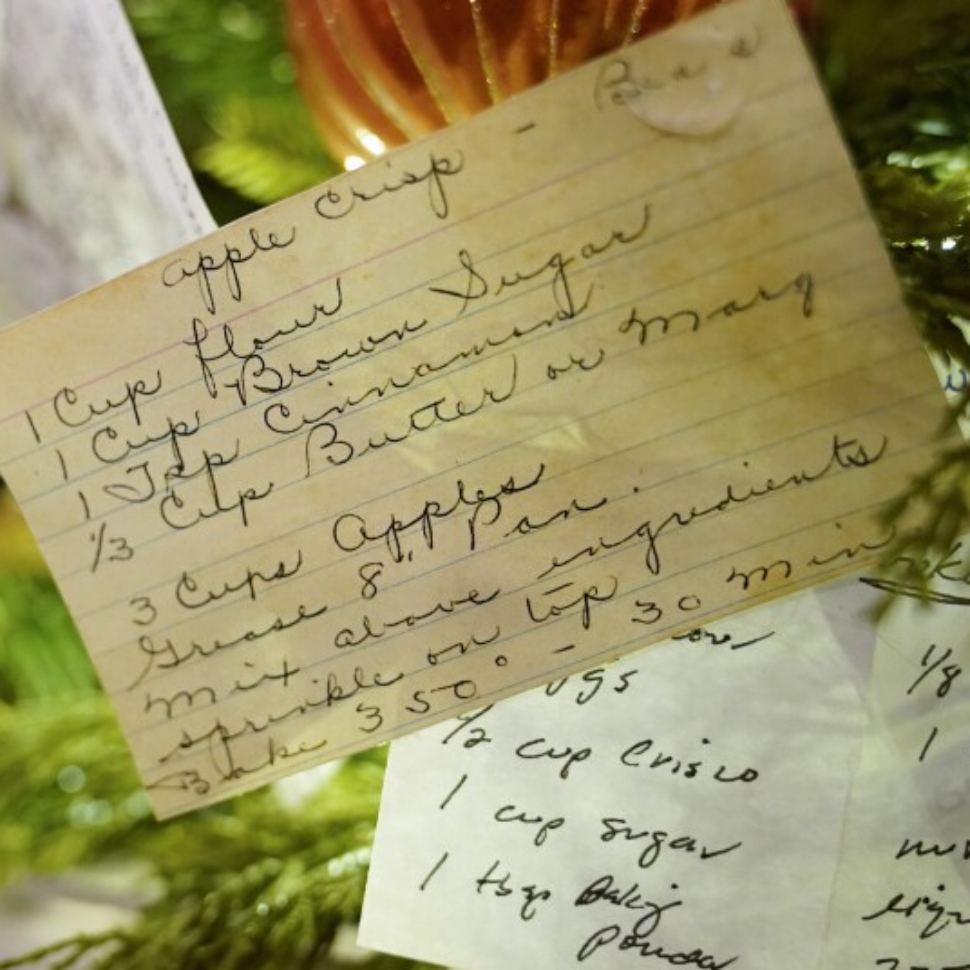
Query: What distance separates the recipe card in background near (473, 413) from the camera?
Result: Approximately 24.5 centimeters.
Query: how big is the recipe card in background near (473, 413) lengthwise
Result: That's around 12.5 centimeters.
